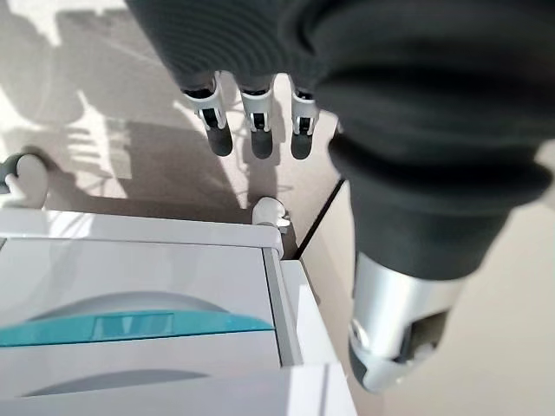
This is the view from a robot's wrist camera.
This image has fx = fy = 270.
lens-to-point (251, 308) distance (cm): 51.0
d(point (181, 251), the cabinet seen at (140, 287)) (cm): 11.4
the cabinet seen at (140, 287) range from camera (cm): 48.3
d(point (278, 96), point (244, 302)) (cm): 47.2
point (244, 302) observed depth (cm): 51.7
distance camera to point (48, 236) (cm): 52.1
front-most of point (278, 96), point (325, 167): point (278, 96)
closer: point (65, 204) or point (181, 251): point (181, 251)
